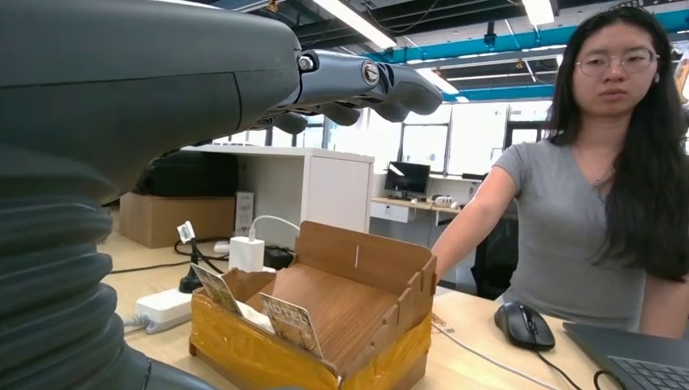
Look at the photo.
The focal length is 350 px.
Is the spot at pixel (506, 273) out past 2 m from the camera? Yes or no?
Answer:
No
